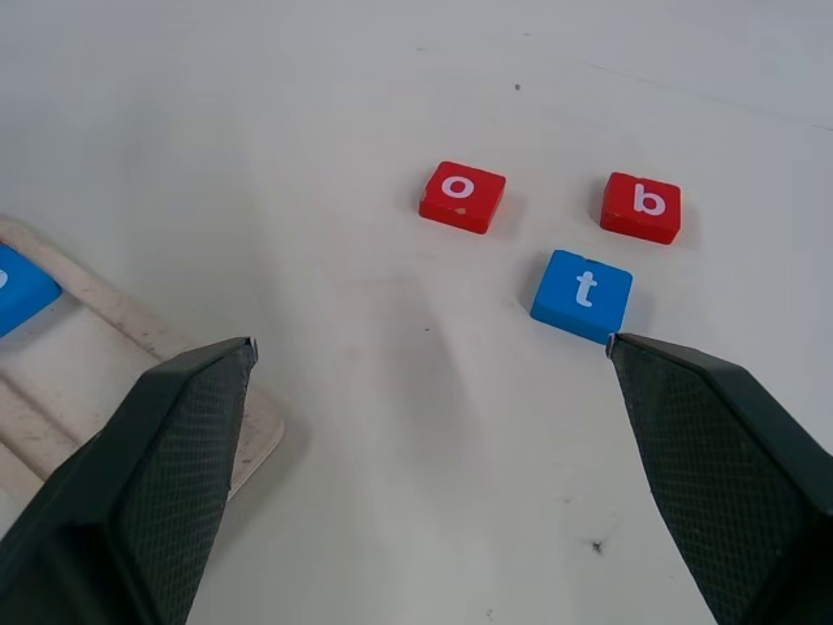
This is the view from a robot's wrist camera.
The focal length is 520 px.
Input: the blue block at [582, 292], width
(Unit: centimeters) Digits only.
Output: 3.0
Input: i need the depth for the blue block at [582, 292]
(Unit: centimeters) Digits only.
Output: 18.8
